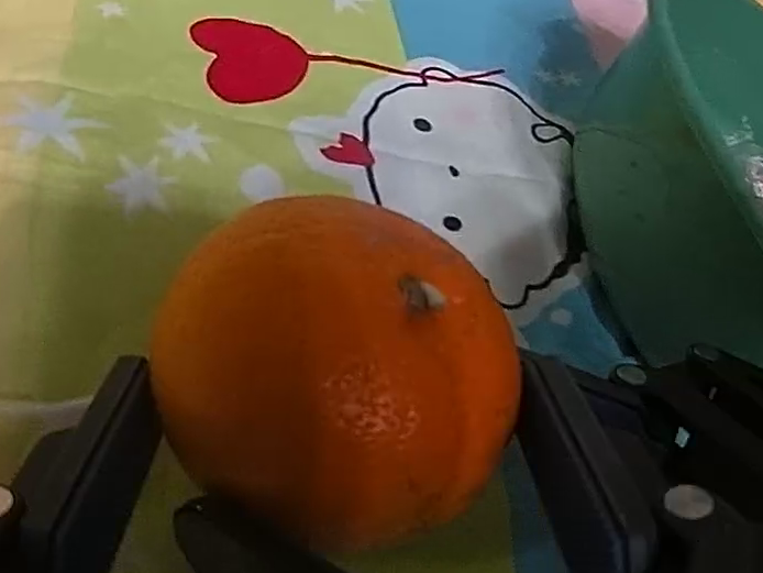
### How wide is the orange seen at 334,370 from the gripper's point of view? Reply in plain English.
The estimated width of the orange seen at 334,370 is 5.8 centimetres.

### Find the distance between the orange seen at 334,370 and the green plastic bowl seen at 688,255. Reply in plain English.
The orange seen at 334,370 and the green plastic bowl seen at 688,255 sit about 13.3 centimetres from each other.

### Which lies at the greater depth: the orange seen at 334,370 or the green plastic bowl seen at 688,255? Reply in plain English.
From the camera's viewpoint, the farther of the orange seen at 334,370 and the green plastic bowl seen at 688,255 is the green plastic bowl.

